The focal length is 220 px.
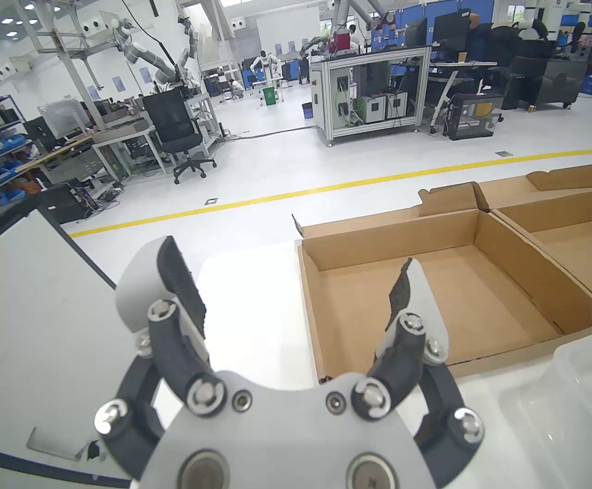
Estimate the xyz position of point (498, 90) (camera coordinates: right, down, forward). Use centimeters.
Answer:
(252.3, -188.2, 239.1)

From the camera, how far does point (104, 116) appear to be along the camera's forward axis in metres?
3.188

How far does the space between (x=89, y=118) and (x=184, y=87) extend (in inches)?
65.42

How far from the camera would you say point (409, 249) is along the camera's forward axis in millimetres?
393

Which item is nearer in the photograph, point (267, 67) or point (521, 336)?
point (521, 336)

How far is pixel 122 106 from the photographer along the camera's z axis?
347.0 cm

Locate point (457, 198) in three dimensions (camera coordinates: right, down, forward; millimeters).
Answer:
(313, -91, 398)

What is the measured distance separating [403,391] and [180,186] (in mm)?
3145

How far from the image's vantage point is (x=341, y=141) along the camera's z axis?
289.5cm

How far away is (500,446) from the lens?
0.187 m

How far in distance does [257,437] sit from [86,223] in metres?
3.438

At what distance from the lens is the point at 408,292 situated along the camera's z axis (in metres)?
0.096

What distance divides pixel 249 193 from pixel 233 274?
195.9cm

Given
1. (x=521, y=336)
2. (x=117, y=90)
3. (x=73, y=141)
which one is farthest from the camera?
(x=117, y=90)

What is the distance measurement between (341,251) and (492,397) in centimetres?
26.7

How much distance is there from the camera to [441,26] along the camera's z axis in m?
2.254

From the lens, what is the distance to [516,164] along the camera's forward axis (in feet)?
6.130

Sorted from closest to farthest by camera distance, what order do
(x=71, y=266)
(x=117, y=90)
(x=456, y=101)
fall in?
1. (x=71, y=266)
2. (x=456, y=101)
3. (x=117, y=90)

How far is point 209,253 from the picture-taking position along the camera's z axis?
167.2 cm

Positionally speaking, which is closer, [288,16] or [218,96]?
[288,16]

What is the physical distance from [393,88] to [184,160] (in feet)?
10.173

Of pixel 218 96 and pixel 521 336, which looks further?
pixel 218 96

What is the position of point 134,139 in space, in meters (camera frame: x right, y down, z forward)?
(-2.399, -1.685, 3.319)
